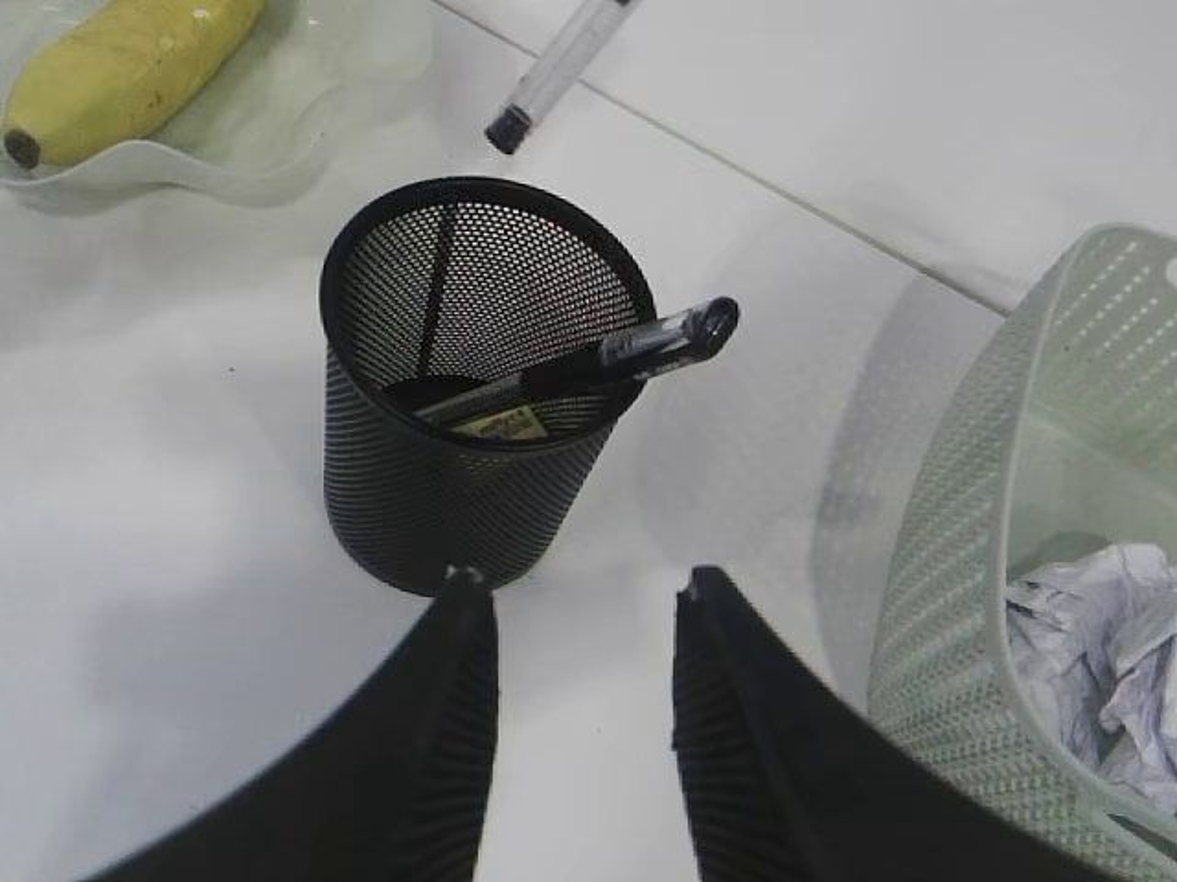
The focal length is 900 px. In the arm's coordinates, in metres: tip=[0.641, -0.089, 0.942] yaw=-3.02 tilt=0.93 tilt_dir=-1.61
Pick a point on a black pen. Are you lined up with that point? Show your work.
Black pen: pixel (591, 366)
Where the gripper would land, going straight down: (458, 755)
Error right in the picture ≈ 0.018 m
Error up in the picture ≈ 0.076 m
Picture right, in the arm's axes = (cos(yaw), sin(yaw)) = (cos(-3.02), sin(-3.02)) = (-0.993, -0.121)
Picture up, in the arm's axes = (-sin(yaw), cos(yaw)) = (0.121, -0.993)
Move = error right * picture right + error up * picture up = 0.018 * (-0.993, -0.121) + 0.076 * (0.121, -0.993) = (-0.009, -0.078) m
Goal = tip + move = (0.641, -0.089) + (-0.009, -0.078) = (0.632, -0.167) m
Distance to move = sqrt((-0.009)^2 + (-0.078)^2) = 0.079 m
Lined up (within 0.02 m)? 0.079 >= 0.02, so no
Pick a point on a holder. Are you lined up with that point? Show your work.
Holder: pixel (469, 395)
Where the gripper would land, going straight down: (458, 755)
Error right in the picture ≈ -0.007 m
Error up in the picture ≈ 0.091 m
Picture right, in the arm's axes = (cos(yaw), sin(yaw)) = (cos(-3.02), sin(-3.02)) = (-0.993, -0.121)
Picture up, in the arm's axes = (-sin(yaw), cos(yaw)) = (0.121, -0.993)
Move = error right * picture right + error up * picture up = -0.007 * (-0.993, -0.121) + 0.091 * (0.121, -0.993) = (0.018, -0.090) m
Goal = tip + move = (0.641, -0.089) + (0.018, -0.090) = (0.659, -0.179) m
Distance to move = sqrt(0.018^2 + (-0.090)^2) = 0.092 m
Lined up (within 0.02 m)? 0.092 >= 0.02, so no
